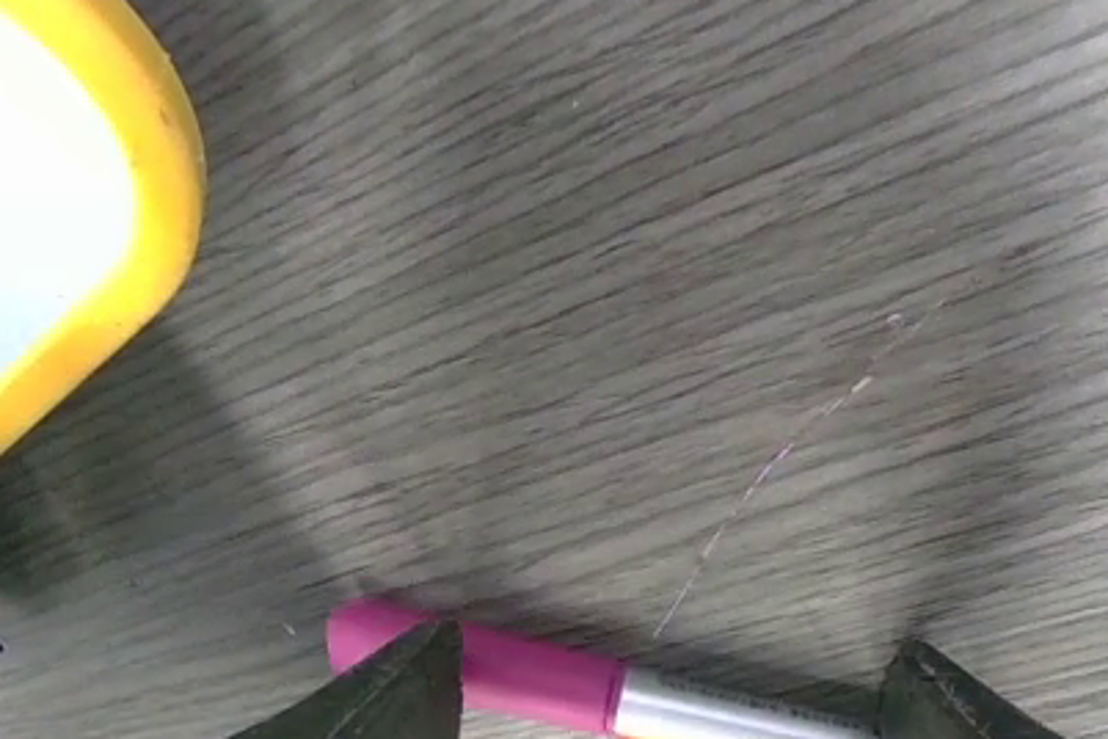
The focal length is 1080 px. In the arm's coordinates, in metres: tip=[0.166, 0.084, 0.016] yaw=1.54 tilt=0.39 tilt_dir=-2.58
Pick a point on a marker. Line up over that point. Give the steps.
Marker: pixel (712, 723)
Where the gripper would land: (679, 630)
Error right in the image ≈ 0.006 m
Error up in the image ≈ -0.013 m
Image right, in the arm's axes = (cos(yaw), sin(yaw)) = (cos(1.54), sin(1.54)) = (0.031, 1.000)
Image up, in the arm's axes = (-sin(yaw), cos(yaw)) = (-1.000, 0.031)
Move = error right × image right + error up × image up = 0.006 × (0.031, 1.000) + (-0.013) × (-1.000, 0.031) = (0.013, 0.006) m
Target = tip + move = (0.166, 0.084) + (0.013, 0.006) = (0.179, 0.090) m
Length of the move = √(0.013² + 0.006²) = 0.014 m
Lined up to begin with (within 0.02 m)? 0.014 < 0.02, so yes
